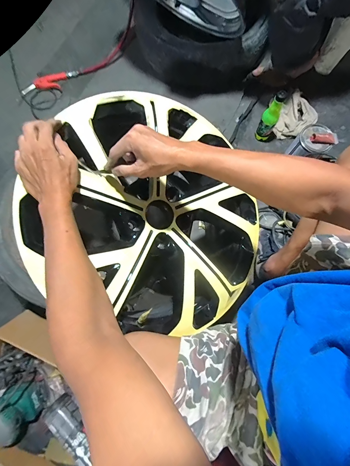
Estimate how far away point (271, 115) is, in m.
0.764
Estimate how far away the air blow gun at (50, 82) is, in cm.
97.0
